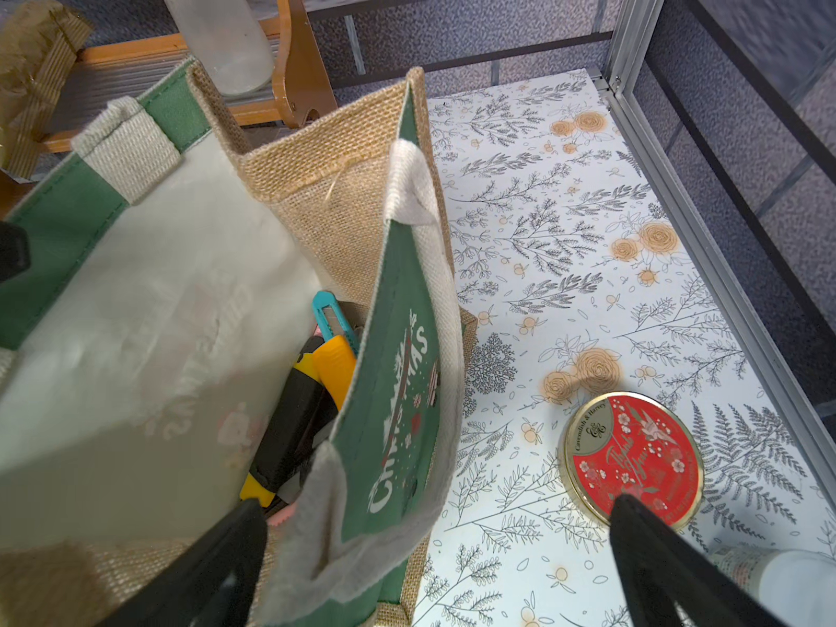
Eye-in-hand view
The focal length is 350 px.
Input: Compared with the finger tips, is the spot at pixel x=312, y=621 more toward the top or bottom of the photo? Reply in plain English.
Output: The spot at pixel x=312, y=621 is nearer the bottom of the photo than the finger tips.
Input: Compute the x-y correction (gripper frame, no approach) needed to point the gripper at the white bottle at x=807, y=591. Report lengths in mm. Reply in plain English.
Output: The in-plane displacement from the gripper axis to the white bottle at x=807, y=591 amounts to 219 mm to the right and 140 mm down.
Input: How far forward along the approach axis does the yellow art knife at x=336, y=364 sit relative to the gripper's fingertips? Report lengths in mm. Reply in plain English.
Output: Only counting the approach direction, the yellow art knife at x=336, y=364 is forward of the fingertip plane by 198 mm.
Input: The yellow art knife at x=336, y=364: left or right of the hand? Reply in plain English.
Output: Compared with the jaws, the yellow art knife at x=336, y=364 is off to the left.
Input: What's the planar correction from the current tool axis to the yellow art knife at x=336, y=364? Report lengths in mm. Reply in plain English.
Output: The sideways and vertical offset from the gripper's axis to the yellow art knife at x=336, y=364 is 89 mm to the left and 88 mm down.
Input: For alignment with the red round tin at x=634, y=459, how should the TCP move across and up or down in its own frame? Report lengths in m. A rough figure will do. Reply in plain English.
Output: To line the gripper up with the red round tin at x=634, y=459 in its own frame, it should move 0.15 m to the right and 0.13 m down.
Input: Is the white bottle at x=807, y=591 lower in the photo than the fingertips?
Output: Yes.
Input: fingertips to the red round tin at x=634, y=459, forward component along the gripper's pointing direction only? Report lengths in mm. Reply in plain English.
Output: To be level with the red round tin at x=634, y=459, the gripper must still advance 136 mm.
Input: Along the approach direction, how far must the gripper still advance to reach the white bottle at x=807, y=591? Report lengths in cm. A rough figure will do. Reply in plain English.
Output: The along-axis distance from the fingertips to the white bottle at x=807, y=591 works out to 6 cm.
